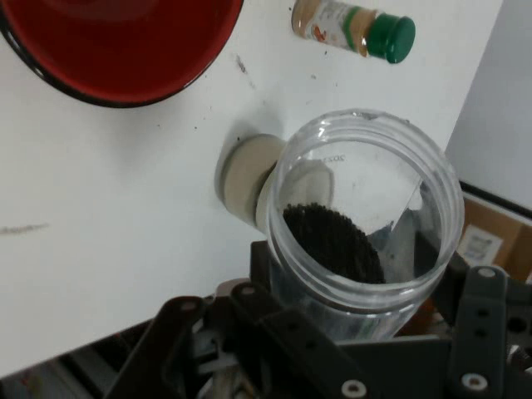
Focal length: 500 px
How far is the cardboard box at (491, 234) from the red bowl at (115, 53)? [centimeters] 128.1
